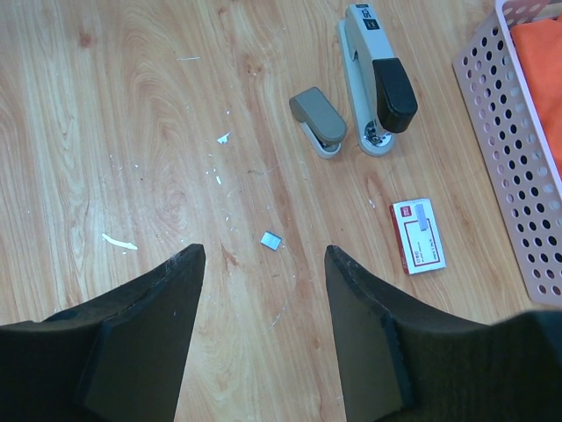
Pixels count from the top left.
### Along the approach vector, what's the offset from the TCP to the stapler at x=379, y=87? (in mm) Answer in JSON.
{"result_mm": 193}

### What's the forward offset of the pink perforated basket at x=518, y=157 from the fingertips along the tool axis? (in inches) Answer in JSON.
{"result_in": 6.0}

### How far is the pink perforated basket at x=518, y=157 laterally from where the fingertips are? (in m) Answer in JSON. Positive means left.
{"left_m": -0.225}

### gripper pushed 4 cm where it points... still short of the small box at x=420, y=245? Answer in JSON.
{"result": true}

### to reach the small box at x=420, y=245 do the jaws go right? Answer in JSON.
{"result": true}

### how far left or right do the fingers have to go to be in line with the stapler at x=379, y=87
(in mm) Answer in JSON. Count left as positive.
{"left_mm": -95}

